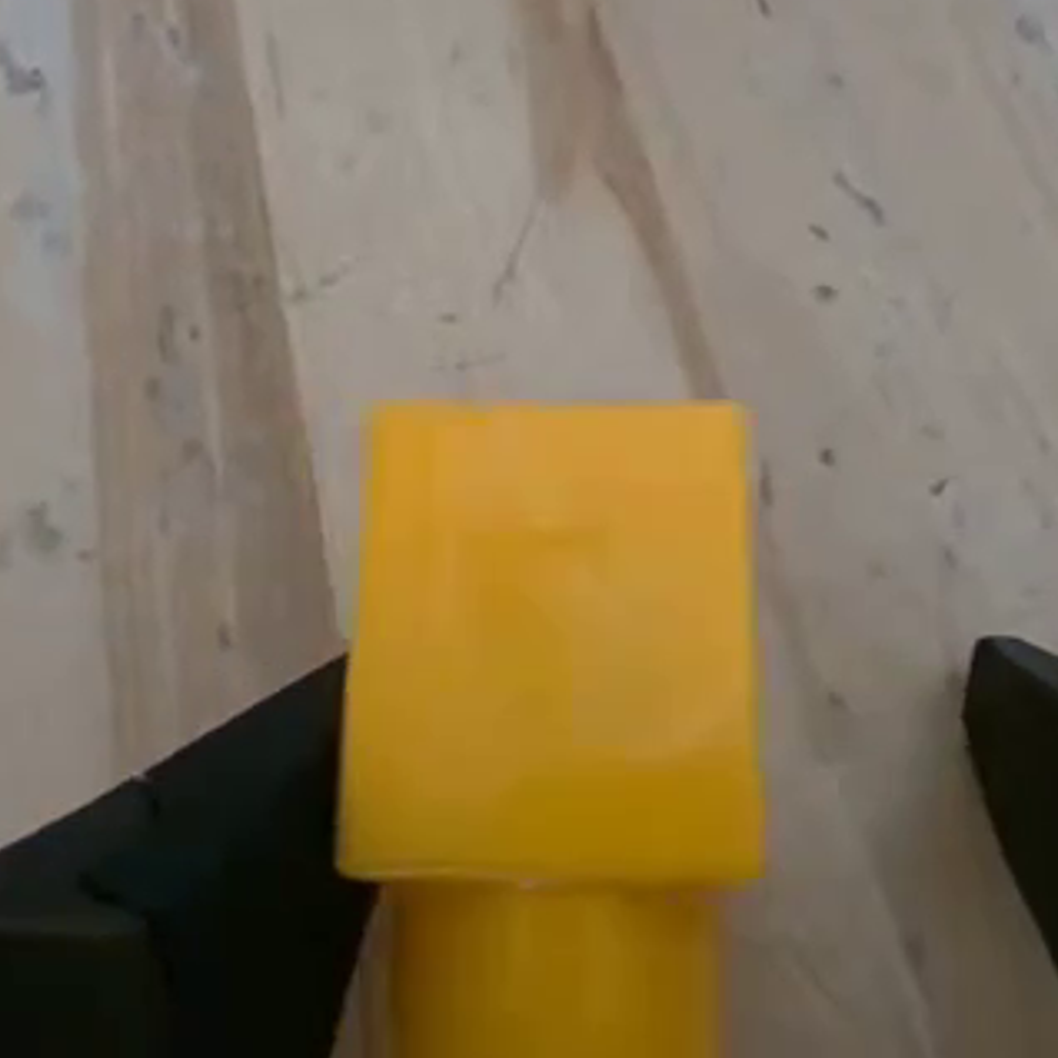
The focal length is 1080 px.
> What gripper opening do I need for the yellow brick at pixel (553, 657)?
29 mm
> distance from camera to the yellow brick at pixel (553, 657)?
78 mm
